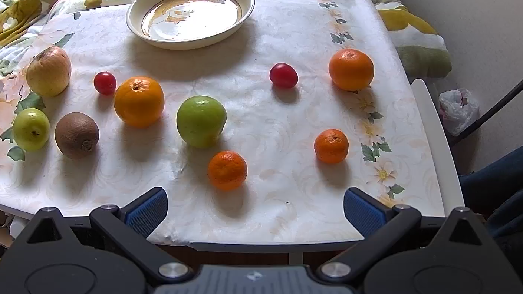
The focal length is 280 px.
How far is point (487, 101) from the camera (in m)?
0.583
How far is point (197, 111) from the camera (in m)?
0.256
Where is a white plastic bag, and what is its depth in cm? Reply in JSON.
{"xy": [459, 110], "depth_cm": 65.9}
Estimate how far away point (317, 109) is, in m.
0.318
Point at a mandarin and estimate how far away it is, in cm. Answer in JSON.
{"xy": [227, 170], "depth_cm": 24.2}
